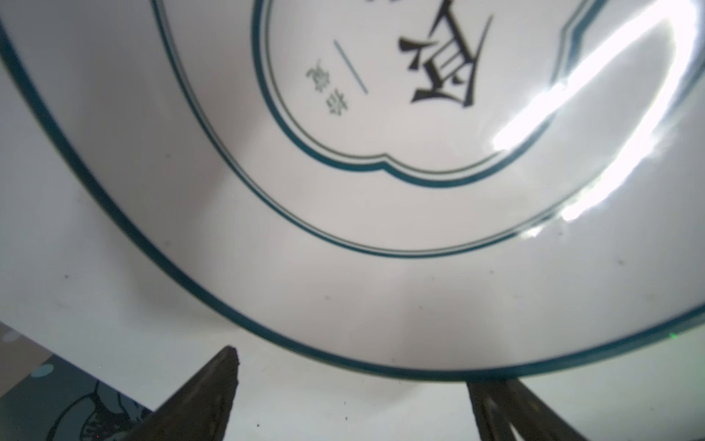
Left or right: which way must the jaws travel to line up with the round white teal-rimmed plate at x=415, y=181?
right
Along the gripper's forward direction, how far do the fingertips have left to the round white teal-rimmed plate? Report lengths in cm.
Close to 0.9cm.
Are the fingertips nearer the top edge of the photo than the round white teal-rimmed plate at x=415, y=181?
No.
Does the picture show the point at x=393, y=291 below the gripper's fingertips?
No.
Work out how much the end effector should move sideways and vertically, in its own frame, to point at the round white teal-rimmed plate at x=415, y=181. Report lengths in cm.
Move the gripper 2.0cm to the right and 6.3cm up.
